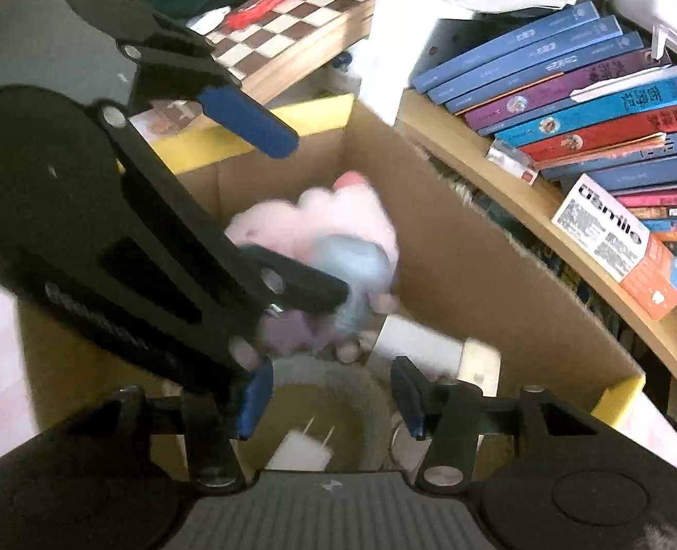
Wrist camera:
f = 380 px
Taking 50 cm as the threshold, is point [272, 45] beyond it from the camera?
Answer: No.
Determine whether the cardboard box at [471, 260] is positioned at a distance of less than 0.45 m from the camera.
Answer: Yes.
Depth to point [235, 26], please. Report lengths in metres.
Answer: Around 0.362 m.
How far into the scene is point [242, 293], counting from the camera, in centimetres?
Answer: Around 9.4 cm.
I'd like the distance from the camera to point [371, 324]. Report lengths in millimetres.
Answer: Around 220 mm.
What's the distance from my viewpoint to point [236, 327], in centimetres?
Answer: Around 8.8 cm.
